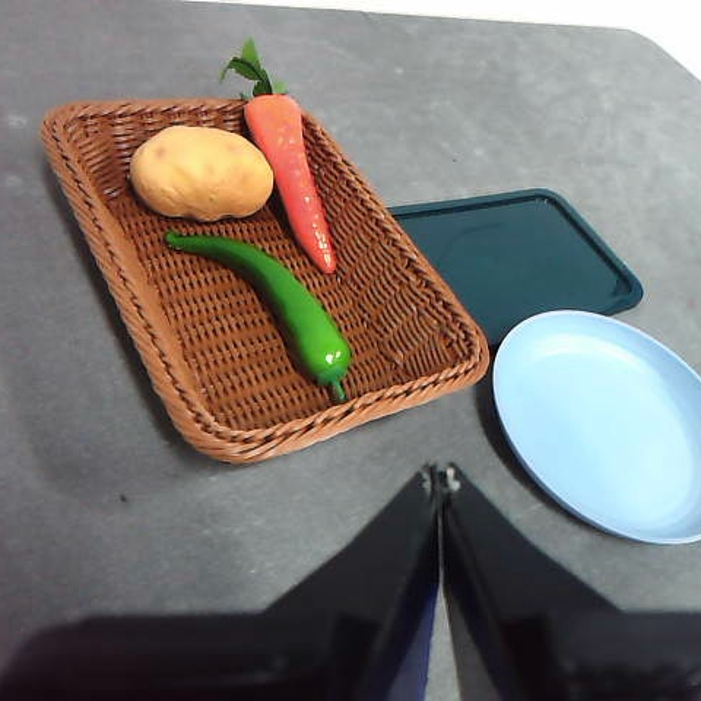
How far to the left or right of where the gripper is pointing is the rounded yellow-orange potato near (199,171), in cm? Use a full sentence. Measured left/right from the fingertips, the rounded yellow-orange potato near (199,171) sits 16.1 cm left.
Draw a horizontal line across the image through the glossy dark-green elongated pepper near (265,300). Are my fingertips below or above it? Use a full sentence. In the image, the fingertips are below the glossy dark-green elongated pepper near (265,300).
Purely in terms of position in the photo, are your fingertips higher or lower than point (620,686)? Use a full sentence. The fingertips are higher in the photo.
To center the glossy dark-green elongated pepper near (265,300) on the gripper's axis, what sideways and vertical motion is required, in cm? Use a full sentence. The alignment correction needed for the glossy dark-green elongated pepper near (265,300) in gripper coordinates is 12.0 cm left and 5.4 cm down.
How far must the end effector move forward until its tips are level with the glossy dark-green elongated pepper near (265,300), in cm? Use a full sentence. The fingertips would draw even with the glossy dark-green elongated pepper near (265,300) after a forward move of 32.3 cm.
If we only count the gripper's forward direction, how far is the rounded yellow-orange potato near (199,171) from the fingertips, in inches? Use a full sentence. The rounded yellow-orange potato near (199,171) lies ahead of the gripper tips, along the gripper axis, by 13.5 in.
